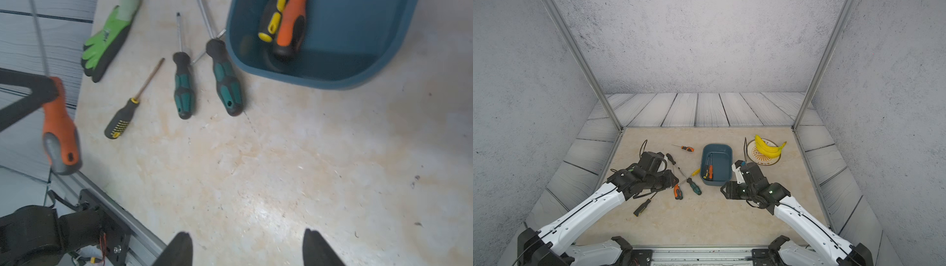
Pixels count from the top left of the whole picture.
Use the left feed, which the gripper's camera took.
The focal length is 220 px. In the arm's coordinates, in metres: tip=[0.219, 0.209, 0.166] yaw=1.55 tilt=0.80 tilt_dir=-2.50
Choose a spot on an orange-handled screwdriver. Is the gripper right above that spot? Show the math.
Orange-handled screwdriver: at (59, 124)
Where the gripper would land: (330, 183)
Gap right in the image ~ -0.183 m
Gap up in the image ~ 0.052 m
Image right, in the arm's axes = (cos(yaw), sin(yaw)) = (cos(1.55), sin(1.55)) = (0.021, 1.000)
Image up, in the arm's axes = (-sin(yaw), cos(yaw)) = (-1.000, 0.021)
Move = gap right * image right + gap up * image up = -0.183 * (0.021, 1.000) + 0.052 * (-1.000, 0.021) = (-0.056, -0.182) m
Target = tip + move = (0.219, 0.209) + (-0.056, -0.182) = (0.163, 0.027) m
Distance to move = sqrt((-0.056)**2 + (-0.182)**2) = 0.190 m
Lined up (within 0.02 m)? 0.190 >= 0.02, so no
